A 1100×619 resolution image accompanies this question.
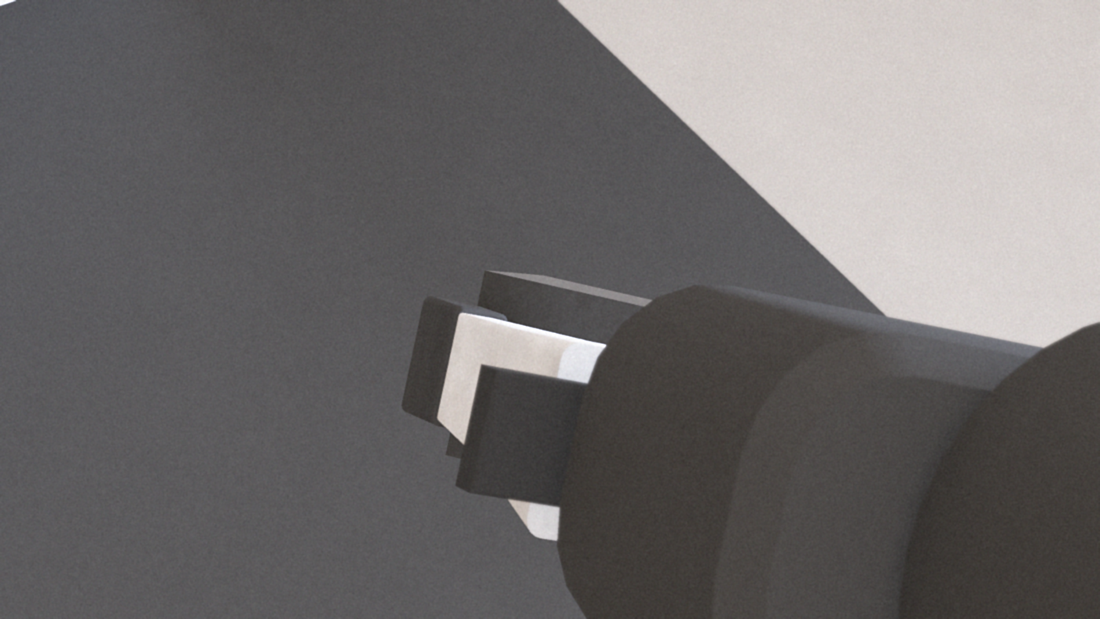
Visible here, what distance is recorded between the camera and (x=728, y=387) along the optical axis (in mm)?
384

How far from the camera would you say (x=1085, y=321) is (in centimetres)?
225.1

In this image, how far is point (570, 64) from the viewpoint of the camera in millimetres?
1090

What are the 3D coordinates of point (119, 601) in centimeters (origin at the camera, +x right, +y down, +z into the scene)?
(-11.8, 8.0, 90.2)

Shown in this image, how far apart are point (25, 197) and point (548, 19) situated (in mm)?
196

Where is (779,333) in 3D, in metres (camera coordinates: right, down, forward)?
(0.027, 0.003, 0.387)

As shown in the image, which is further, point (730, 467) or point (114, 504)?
point (114, 504)

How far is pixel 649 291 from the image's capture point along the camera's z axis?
3.332 feet

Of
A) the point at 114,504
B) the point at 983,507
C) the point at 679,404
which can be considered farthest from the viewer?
the point at 114,504

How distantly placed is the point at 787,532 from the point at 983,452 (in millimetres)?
24

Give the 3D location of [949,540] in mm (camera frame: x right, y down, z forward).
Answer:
(45, 26, 370)

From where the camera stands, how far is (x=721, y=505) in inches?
14.86

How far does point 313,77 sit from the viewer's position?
3.509ft

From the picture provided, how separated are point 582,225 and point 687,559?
65.4cm

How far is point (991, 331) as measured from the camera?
2233 mm

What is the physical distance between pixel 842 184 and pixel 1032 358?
1.952 m

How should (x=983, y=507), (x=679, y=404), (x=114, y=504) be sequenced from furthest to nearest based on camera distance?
(x=114, y=504) → (x=679, y=404) → (x=983, y=507)

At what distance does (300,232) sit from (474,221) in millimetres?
55

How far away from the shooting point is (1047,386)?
0.372 m

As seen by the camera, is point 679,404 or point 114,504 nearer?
point 679,404

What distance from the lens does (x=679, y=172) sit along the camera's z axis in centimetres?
105.8

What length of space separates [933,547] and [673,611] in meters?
0.033
